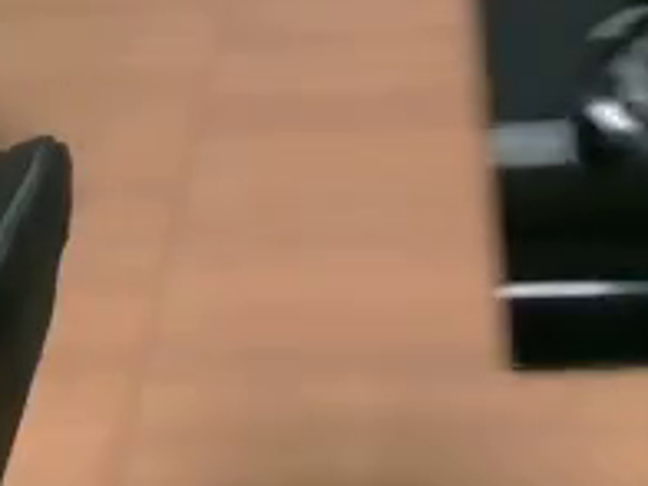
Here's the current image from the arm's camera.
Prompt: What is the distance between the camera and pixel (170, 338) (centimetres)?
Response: Maybe 60.2 centimetres.

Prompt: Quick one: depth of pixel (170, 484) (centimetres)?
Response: Around 53.7 centimetres.

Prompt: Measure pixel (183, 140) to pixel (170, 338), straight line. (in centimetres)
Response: 17.1 centimetres or so.

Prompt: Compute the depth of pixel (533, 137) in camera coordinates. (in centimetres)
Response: Around 69.7 centimetres.

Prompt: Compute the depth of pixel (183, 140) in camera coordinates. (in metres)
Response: About 0.723 metres from the camera.

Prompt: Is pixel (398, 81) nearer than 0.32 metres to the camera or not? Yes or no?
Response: no

